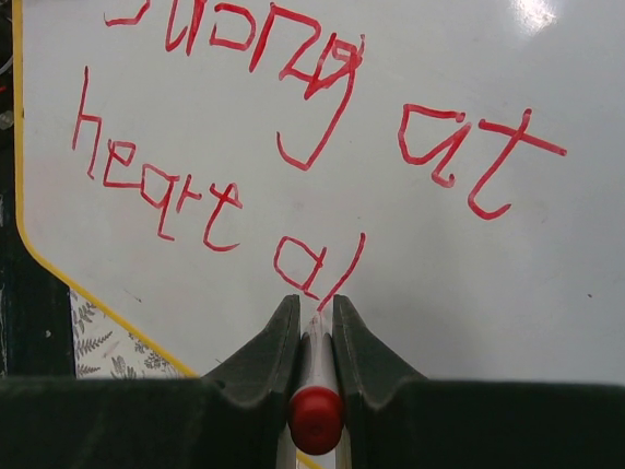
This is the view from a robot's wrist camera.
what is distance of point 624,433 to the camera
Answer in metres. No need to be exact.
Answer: Close to 0.03m.
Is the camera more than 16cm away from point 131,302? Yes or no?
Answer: yes
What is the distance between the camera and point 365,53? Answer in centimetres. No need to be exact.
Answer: Maybe 15cm.
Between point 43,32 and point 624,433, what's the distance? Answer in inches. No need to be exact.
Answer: About 11in, straight-line.
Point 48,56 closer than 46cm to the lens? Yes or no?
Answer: yes
